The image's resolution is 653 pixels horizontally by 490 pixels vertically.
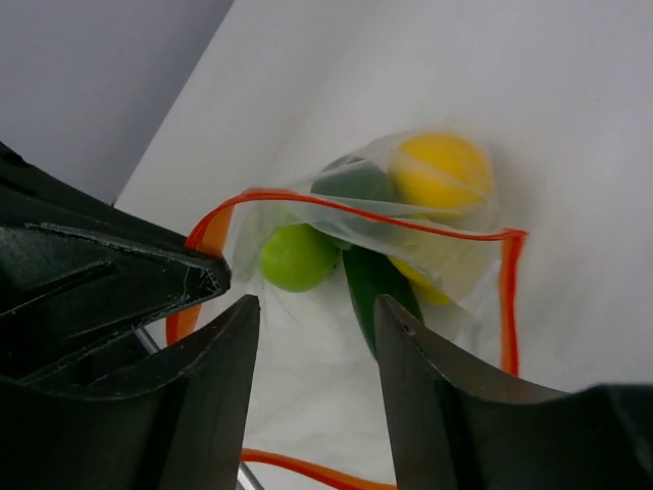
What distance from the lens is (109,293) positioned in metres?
0.134

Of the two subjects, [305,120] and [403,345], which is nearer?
[403,345]

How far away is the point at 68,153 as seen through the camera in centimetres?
60.6

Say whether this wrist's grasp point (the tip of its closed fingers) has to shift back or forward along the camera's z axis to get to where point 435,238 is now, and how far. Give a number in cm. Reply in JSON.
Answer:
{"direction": "forward", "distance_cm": 15.0}

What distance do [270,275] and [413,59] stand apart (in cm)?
26.0

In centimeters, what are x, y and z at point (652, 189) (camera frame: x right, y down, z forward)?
(22.3, -4.0, 27.0)

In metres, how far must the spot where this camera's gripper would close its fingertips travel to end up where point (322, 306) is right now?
0.232

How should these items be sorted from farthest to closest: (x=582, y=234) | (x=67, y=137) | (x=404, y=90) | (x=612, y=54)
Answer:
1. (x=67, y=137)
2. (x=404, y=90)
3. (x=612, y=54)
4. (x=582, y=234)

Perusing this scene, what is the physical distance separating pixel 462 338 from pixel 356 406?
4.18 inches

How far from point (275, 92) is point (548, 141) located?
1.051 ft

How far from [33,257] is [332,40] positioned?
439 mm

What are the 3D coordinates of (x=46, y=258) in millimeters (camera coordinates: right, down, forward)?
(-89, 3, 125)

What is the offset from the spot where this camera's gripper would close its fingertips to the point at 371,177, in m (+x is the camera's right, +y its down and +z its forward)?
(0.038, -0.074, 0.154)

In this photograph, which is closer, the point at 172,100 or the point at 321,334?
the point at 321,334

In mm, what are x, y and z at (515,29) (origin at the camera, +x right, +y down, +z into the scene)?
(170, -196, 354)

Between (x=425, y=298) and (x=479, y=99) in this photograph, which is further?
(x=479, y=99)

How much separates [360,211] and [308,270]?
0.078m

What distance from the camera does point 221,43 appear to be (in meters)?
0.592

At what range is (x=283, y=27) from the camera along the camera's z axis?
527 millimetres

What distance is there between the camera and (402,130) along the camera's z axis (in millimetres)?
386

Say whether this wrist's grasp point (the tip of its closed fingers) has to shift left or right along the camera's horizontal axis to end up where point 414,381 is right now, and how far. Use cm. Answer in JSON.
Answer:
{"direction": "right", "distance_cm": 2.3}

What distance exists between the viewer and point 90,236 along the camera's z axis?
0.125 meters

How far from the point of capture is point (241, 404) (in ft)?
0.374

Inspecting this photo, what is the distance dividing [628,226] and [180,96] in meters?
0.591

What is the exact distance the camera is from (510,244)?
0.305 meters

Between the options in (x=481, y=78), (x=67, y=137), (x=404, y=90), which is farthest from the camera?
(x=67, y=137)

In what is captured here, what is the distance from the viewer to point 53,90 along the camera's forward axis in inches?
21.93
